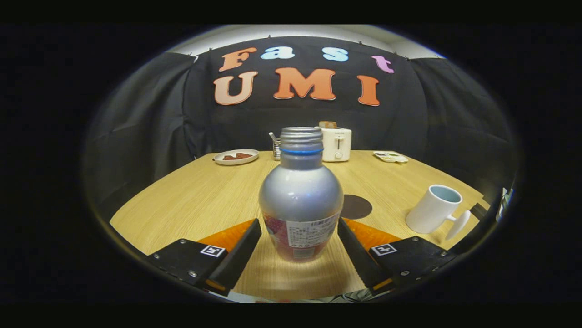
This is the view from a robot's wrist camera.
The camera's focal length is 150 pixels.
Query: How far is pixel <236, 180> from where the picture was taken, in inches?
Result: About 15.5 inches.
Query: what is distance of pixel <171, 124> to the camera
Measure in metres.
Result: About 0.641 metres.
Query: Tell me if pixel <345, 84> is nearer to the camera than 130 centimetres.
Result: Yes.
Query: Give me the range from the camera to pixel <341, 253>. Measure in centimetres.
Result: About 15.9 centimetres.
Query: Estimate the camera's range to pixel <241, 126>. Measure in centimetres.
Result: About 75.6 centimetres.
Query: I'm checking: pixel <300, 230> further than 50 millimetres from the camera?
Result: Yes.
